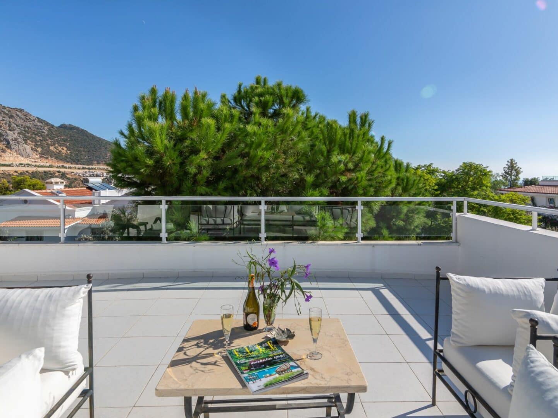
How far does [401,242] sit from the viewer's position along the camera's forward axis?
474cm

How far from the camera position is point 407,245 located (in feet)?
15.4

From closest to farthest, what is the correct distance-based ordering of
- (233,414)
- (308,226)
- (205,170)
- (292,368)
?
(292,368) < (233,414) < (308,226) < (205,170)

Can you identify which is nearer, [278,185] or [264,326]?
[264,326]

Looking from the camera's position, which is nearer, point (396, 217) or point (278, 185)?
point (396, 217)

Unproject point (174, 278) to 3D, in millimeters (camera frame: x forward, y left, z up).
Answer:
(4448, 1352, -891)

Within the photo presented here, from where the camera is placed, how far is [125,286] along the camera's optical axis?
406 cm

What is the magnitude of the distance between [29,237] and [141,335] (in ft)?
9.05

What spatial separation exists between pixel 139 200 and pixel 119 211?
0.99 ft

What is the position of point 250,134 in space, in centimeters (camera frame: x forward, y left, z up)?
(652, 55, 138)

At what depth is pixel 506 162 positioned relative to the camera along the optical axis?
219 feet

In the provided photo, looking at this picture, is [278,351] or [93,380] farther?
[93,380]

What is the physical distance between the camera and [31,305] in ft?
4.99

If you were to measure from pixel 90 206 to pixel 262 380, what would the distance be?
4092mm

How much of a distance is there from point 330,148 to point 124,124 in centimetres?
417

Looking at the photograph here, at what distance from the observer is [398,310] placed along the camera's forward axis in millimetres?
3429

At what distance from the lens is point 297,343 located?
5.67ft

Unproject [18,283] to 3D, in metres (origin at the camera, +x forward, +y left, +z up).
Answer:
(4.20, 3.27, -0.93)

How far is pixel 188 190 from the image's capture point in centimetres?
592

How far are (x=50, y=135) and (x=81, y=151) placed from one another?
2.83m

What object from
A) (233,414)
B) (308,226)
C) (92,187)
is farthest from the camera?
(92,187)

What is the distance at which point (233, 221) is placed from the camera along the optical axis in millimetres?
4783

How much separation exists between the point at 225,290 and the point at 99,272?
5.82 ft
